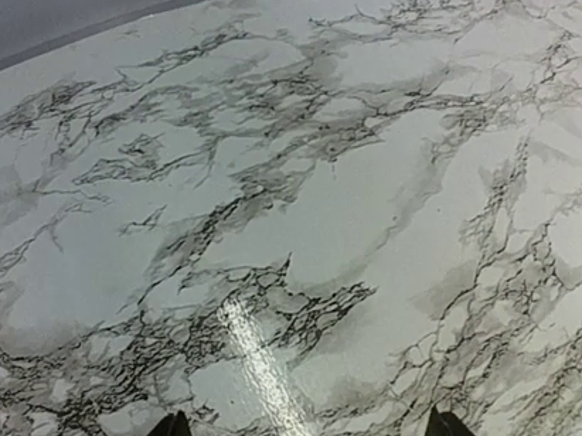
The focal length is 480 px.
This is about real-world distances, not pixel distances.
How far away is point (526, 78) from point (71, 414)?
459 millimetres

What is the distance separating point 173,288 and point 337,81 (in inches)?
8.39

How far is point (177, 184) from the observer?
0.33 m

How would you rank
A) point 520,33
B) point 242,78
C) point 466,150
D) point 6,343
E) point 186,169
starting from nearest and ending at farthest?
point 6,343
point 186,169
point 466,150
point 242,78
point 520,33

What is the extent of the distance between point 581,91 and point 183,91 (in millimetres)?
379

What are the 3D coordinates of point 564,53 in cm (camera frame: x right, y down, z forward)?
(29.3, -17.4, 43.4)

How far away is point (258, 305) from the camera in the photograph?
0.938ft

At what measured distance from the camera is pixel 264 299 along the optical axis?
0.29m

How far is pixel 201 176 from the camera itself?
1.079 feet

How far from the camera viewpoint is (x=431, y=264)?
30.6cm

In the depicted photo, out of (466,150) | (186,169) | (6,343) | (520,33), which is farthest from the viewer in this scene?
(520,33)

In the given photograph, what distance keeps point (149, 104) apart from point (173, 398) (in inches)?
8.77

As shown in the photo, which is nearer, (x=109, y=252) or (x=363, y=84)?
(x=109, y=252)

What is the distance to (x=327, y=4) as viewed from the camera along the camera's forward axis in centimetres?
43.6

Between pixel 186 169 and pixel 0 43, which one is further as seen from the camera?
pixel 0 43

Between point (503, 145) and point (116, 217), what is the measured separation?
301 millimetres

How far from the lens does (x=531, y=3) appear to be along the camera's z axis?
18.77 inches

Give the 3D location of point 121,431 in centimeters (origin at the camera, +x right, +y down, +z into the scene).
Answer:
(-9.6, 12.1, 24.3)

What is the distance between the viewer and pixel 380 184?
0.34 metres

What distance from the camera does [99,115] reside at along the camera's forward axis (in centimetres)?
35.1

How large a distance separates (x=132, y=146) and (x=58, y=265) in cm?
10.4

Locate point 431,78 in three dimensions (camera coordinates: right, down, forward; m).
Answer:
(0.122, -0.121, 0.393)
